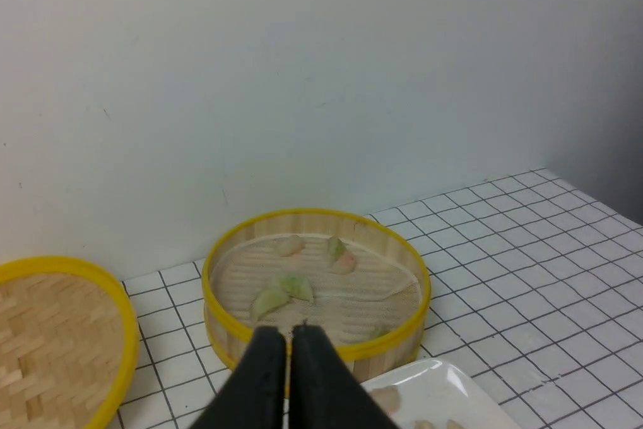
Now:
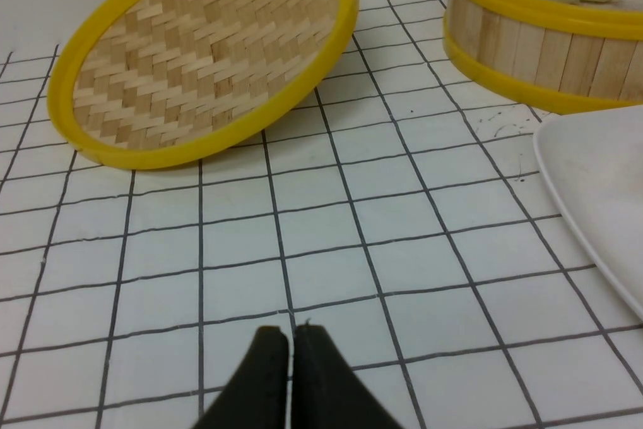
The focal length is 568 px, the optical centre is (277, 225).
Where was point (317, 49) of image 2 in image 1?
[110, 380]
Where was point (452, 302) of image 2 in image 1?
out of view
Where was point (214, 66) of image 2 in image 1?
[23, 382]
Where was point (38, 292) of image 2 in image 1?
out of view
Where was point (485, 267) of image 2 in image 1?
out of view
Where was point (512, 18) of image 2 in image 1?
[245, 341]
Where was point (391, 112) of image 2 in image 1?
[171, 408]
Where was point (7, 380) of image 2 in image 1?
out of view
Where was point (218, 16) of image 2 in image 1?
[22, 328]
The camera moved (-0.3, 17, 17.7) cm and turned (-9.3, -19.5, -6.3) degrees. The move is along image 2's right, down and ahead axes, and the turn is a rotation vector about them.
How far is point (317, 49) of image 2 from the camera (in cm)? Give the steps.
Same point in image 1: (110, 380)
Lens distortion: small
Corrected for the turn = (110, 380) rotated by (9.3, 19.5, 6.3) degrees = (300, 272)
Parallax in y = 272 − 49 = 223 px
Pixels from centre = 272 − 225 = 47 px
Depth = (focal length × move down − pixels from centre × move ahead) ÷ parallax = (568 × 17 − 47 × 17.7) ÷ 223 = (9656 − 831.9) ÷ 223 = 8824.1 ÷ 223 = 39.6 cm
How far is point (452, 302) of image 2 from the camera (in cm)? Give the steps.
Same point in image 1: out of view, so can't triangulate
Depth by eye ≈ 28.9 cm
